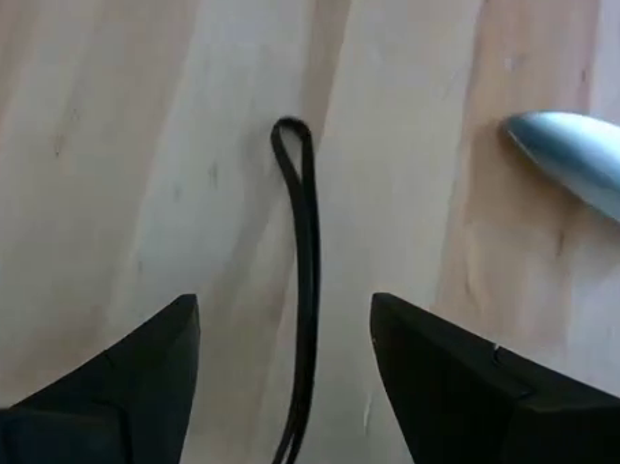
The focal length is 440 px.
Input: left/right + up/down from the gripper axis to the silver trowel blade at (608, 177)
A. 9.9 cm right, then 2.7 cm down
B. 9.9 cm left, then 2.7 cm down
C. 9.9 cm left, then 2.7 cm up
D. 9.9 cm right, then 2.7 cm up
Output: D
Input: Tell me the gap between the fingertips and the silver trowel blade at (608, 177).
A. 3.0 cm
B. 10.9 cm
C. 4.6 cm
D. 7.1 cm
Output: B
